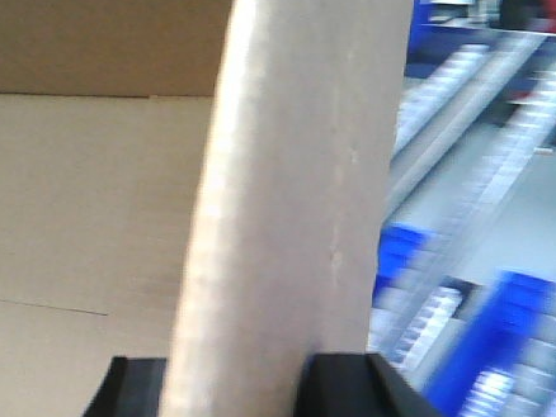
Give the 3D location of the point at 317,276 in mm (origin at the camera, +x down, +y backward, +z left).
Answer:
(12, -116, -7)

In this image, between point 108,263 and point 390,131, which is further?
point 108,263

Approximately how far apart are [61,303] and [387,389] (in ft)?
0.97

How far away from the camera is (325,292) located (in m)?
0.12

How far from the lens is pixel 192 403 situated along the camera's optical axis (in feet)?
0.23

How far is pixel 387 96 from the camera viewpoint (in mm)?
195

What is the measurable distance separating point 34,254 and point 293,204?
11.92 inches

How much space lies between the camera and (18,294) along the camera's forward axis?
0.36 metres

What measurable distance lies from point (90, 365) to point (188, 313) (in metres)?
0.28

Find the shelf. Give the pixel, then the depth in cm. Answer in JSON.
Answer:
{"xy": [543, 132], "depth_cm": 93.1}

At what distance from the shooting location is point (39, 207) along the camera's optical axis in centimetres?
36.7

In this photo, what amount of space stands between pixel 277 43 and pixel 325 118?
2.7 cm

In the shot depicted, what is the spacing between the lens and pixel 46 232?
0.36 m

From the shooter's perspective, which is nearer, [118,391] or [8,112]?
[118,391]

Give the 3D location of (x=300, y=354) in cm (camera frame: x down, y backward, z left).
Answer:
(2.3, -10.1, -0.4)

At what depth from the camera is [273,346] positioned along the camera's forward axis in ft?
0.28

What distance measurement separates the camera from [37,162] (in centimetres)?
37.6

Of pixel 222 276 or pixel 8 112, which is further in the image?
pixel 8 112
